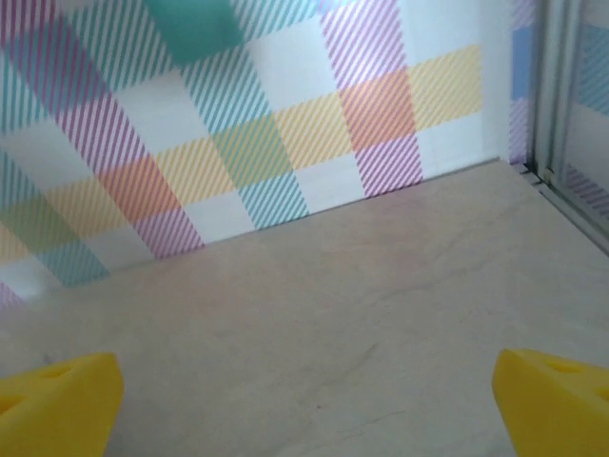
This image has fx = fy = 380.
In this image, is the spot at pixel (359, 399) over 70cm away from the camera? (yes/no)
No.
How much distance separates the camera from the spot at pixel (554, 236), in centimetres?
39.4cm.
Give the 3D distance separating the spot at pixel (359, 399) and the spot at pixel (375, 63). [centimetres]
37.6cm.
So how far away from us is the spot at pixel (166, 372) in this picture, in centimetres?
42.1cm.
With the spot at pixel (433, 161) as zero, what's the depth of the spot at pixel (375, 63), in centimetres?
-7.8cm.
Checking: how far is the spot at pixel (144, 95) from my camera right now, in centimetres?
45.9cm.
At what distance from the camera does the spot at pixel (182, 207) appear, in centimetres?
55.2cm.
